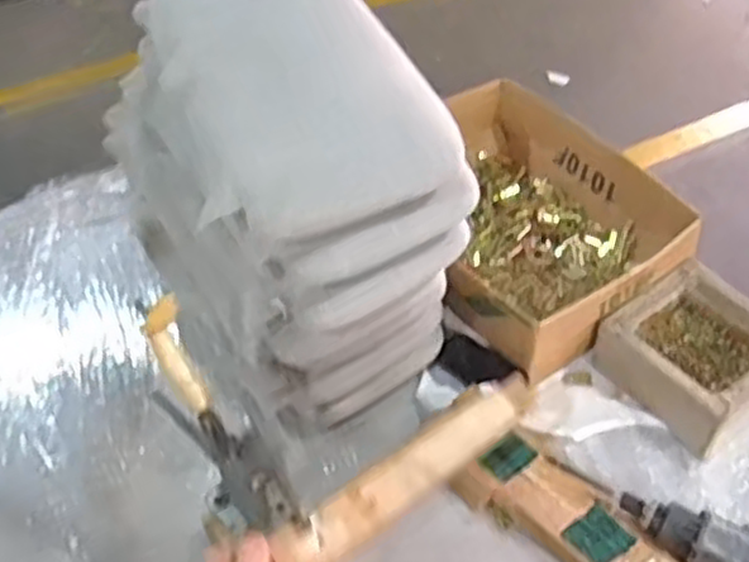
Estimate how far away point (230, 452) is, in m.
0.611
